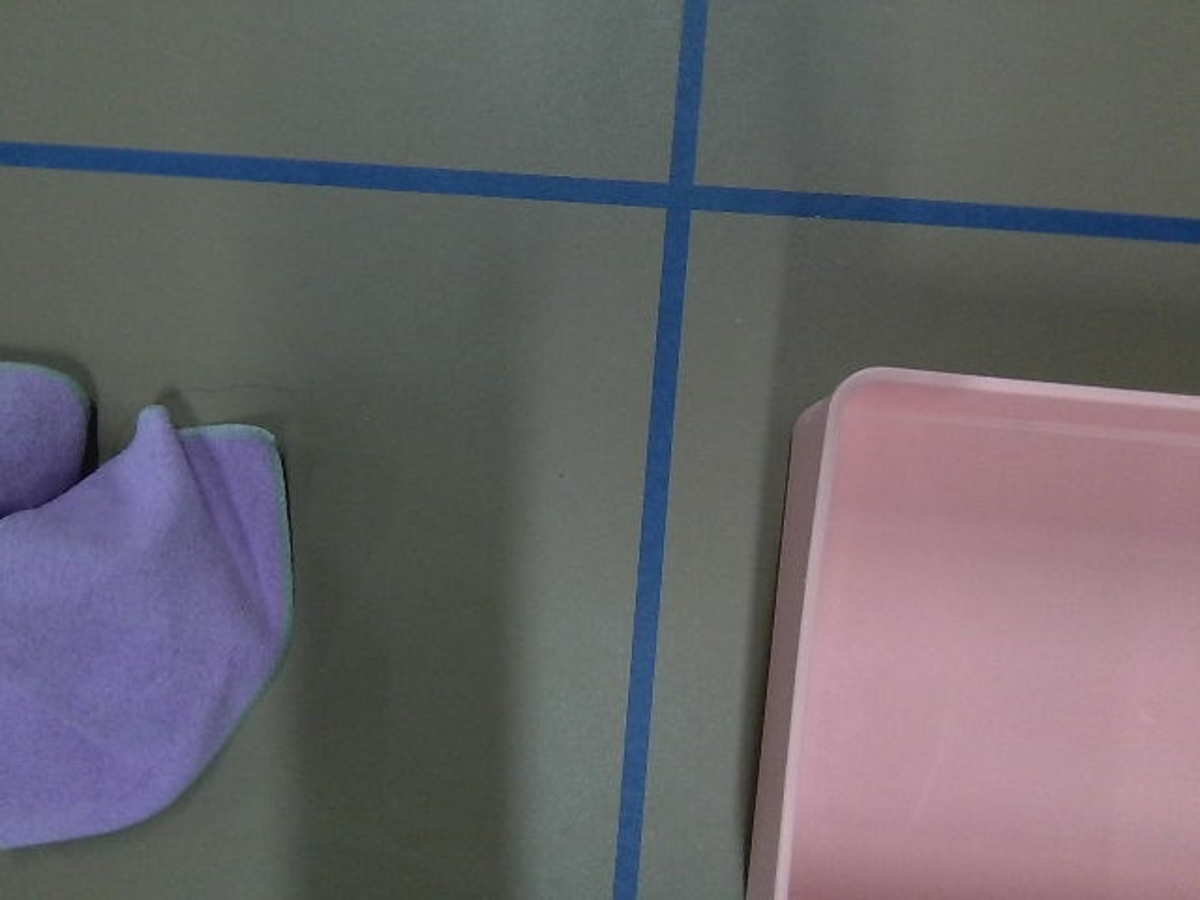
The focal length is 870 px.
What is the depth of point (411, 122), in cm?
35.5
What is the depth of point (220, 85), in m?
0.36
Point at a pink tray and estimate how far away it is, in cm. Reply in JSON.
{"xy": [981, 732], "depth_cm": 35.3}
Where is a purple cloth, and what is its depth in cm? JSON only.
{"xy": [147, 580], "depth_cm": 31.5}
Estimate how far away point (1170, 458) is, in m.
0.34
